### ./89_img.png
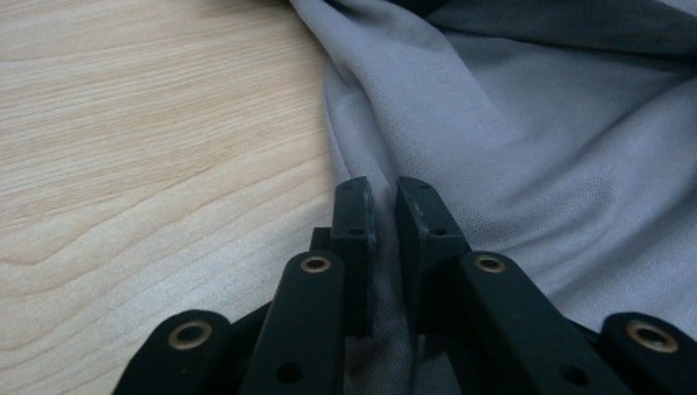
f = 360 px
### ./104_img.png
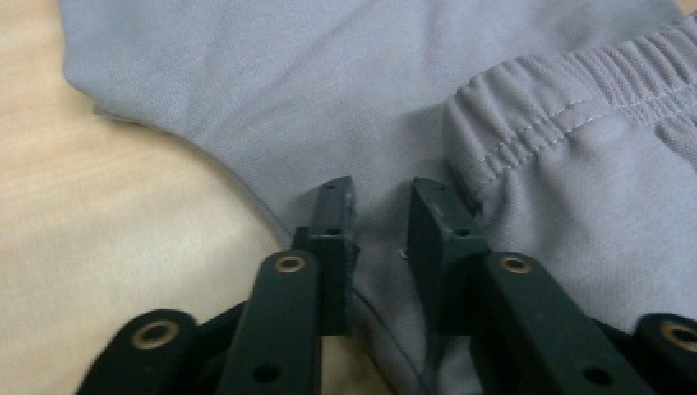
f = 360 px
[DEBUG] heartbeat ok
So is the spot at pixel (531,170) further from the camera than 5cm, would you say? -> yes
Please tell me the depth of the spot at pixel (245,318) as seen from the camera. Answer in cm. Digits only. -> 5.8
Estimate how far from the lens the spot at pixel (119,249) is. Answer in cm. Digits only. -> 10.7
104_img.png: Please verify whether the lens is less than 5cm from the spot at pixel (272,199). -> no
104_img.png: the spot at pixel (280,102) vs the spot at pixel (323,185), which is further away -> spot at pixel (280,102)
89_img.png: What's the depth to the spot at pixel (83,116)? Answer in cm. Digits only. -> 14.2
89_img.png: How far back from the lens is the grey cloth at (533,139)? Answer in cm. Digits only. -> 12.9
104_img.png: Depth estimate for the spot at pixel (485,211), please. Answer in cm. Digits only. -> 9.9
